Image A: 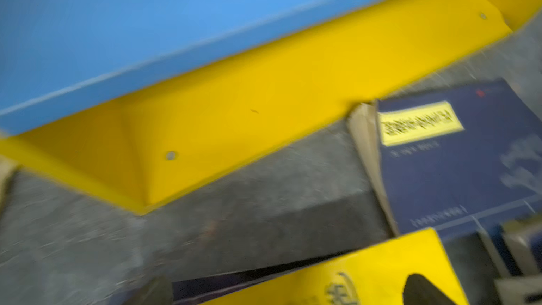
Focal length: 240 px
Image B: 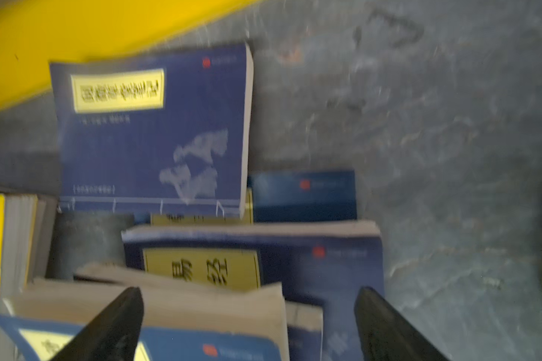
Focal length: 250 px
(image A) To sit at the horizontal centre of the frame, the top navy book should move left.
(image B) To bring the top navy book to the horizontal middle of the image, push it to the right.
